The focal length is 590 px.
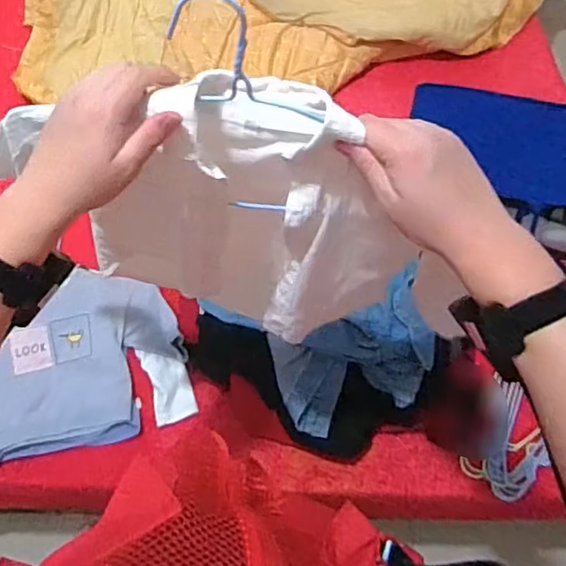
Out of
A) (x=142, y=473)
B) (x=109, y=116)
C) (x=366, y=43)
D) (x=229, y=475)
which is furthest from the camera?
(x=366, y=43)

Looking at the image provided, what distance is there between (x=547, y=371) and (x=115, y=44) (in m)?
1.330

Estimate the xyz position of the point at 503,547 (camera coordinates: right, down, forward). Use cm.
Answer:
(42.8, 51.4, 141.6)

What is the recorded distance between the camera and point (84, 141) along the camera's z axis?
0.427 m

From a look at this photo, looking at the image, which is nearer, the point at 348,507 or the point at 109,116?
the point at 109,116

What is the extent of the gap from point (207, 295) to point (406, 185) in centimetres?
34.8

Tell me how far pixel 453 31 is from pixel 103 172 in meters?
1.234

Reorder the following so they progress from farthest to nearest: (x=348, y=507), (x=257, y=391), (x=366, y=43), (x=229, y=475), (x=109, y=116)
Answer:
(x=366, y=43) → (x=257, y=391) → (x=229, y=475) → (x=348, y=507) → (x=109, y=116)

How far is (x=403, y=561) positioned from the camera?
1.961ft

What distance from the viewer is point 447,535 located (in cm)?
148.8

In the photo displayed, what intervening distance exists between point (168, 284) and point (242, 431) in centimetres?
48.2

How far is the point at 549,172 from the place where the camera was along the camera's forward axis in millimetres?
1102

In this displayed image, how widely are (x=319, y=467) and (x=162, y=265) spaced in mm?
558

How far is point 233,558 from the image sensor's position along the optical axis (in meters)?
0.438

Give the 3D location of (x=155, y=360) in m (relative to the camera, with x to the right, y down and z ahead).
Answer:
(-0.247, 0.142, 1.139)

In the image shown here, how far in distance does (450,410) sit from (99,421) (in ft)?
2.038

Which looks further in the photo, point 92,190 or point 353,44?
point 353,44

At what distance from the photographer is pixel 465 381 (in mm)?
1139

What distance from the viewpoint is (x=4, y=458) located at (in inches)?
41.21

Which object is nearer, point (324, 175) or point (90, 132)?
point (90, 132)

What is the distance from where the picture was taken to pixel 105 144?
16.98 inches

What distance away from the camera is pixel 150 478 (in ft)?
1.627

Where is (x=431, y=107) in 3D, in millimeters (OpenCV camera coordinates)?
(280, -340, 1142)
